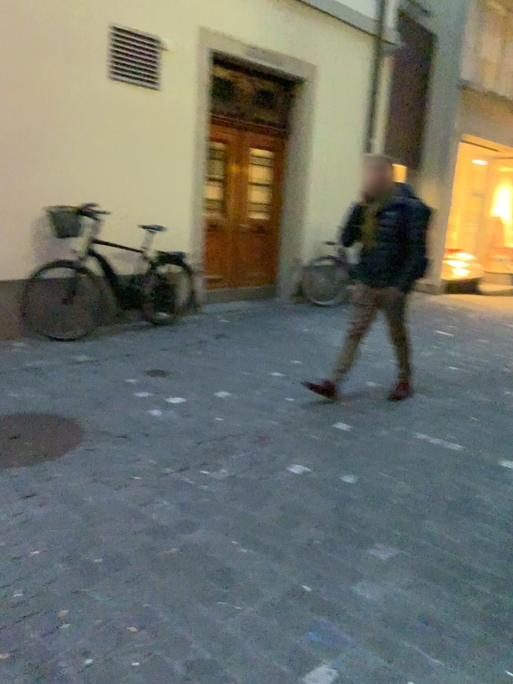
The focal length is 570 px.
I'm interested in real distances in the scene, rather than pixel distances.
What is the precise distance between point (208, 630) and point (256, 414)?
193 centimetres

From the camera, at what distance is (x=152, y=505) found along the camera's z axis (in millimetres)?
2471

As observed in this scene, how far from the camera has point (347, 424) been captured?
350 centimetres

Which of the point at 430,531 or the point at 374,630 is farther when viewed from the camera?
the point at 430,531

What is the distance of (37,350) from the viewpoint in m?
4.70

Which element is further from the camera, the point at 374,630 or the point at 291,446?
the point at 291,446

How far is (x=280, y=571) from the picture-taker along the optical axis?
202 centimetres

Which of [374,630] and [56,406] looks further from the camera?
[56,406]

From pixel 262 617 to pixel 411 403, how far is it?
7.98 feet

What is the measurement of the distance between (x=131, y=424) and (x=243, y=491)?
3.37 feet

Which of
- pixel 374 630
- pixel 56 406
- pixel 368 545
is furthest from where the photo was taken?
pixel 56 406

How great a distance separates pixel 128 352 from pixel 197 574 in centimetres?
299

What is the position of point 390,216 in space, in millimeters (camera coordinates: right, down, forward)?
(878, -770, 3709)

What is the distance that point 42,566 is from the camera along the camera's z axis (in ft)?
6.69

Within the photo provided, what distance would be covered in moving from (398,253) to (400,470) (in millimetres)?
1557

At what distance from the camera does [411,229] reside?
150 inches

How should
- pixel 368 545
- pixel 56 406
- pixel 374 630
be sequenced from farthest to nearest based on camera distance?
pixel 56 406
pixel 368 545
pixel 374 630

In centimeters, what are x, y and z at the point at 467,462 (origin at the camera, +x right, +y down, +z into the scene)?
(112, 68, 301)

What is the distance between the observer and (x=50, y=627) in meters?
1.74

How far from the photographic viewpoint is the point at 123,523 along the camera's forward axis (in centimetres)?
232

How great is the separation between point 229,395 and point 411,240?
163 centimetres

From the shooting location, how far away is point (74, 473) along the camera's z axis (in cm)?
276

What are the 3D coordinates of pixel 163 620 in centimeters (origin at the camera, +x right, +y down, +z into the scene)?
(-29, 89, 177)
